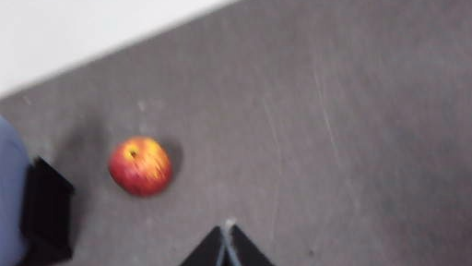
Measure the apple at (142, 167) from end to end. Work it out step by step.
Physical size ≈ 7.9 cm
Opposite edges: (119, 144), (163, 188)
Apparent size = √((163 − 119)² + (188 − 144)²) = 62 px
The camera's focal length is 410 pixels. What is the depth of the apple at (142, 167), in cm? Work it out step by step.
Distance = focal length × physical size ÷ apparent size = 410 × 7.9 ÷ 62 = 52.2 cm
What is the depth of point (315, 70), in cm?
59.0
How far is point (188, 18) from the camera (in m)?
0.765
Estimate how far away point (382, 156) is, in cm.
48.0
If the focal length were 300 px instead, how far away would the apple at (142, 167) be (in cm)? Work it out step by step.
Distance = focal length × physical size ÷ apparent size = 300 × 7.9 ÷ 62 = 38.2 cm
